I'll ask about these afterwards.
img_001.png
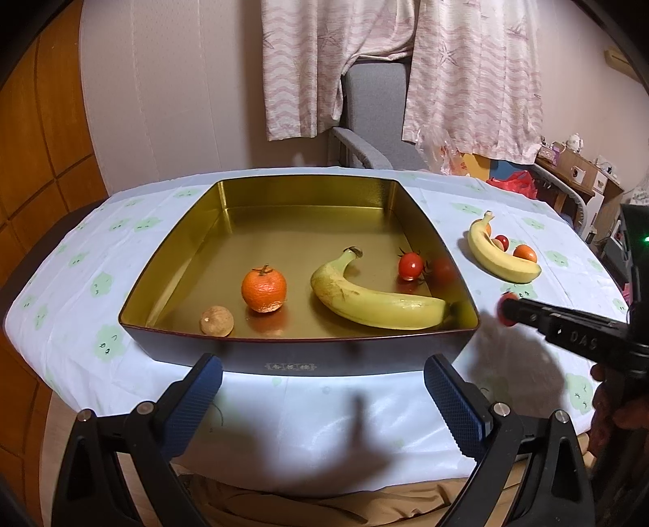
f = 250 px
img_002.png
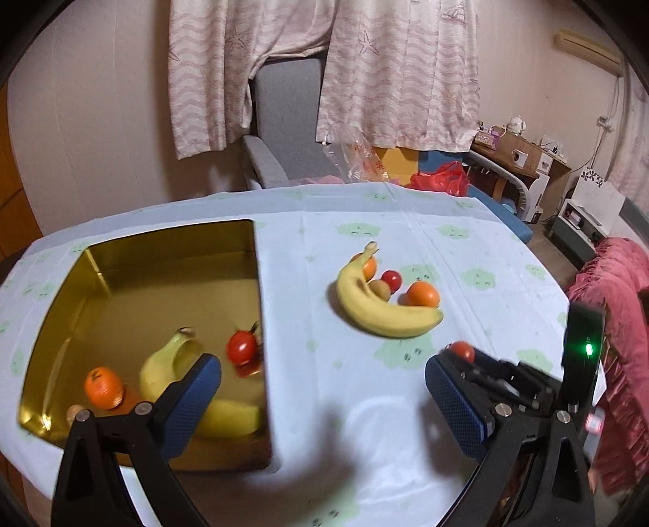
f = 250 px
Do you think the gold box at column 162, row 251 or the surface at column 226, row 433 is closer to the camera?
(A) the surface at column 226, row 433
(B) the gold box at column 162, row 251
A
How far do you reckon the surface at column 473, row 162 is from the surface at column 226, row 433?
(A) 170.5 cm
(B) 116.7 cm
A
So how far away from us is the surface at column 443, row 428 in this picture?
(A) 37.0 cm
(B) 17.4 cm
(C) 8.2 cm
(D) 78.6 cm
B
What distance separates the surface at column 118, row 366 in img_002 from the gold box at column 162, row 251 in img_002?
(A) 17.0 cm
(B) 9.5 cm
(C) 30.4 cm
A
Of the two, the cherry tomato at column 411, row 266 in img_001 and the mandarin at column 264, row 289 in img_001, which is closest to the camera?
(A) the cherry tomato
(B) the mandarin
B
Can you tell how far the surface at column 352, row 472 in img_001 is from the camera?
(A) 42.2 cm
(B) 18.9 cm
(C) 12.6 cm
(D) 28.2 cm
C
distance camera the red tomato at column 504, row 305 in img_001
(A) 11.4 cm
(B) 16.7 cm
B
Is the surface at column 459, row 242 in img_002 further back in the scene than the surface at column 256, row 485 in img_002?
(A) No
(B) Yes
B
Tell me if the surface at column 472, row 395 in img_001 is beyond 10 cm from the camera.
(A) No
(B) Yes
A
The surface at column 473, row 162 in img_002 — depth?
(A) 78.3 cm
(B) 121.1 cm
B
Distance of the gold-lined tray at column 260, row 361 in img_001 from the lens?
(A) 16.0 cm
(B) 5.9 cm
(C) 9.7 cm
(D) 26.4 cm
A
